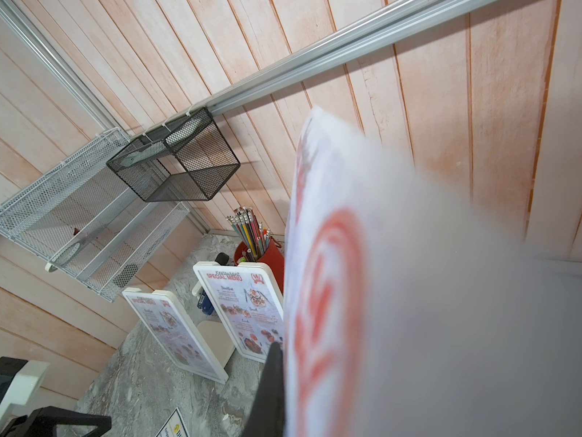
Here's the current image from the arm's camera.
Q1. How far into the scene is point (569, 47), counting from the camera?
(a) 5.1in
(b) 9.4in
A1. (b) 9.4in

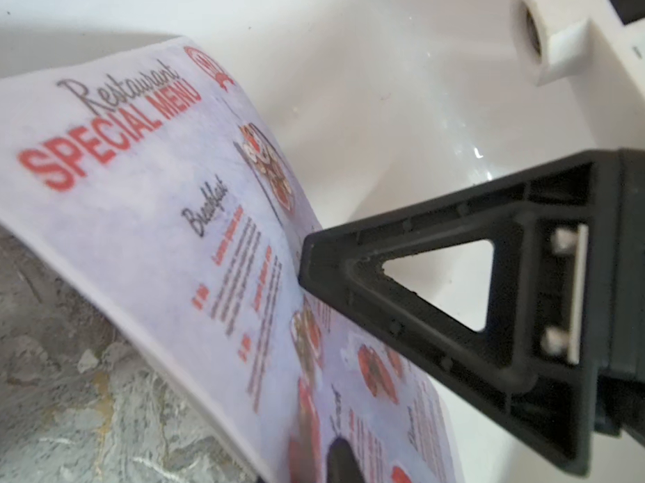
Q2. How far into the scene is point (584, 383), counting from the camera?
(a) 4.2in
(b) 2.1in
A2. (a) 4.2in

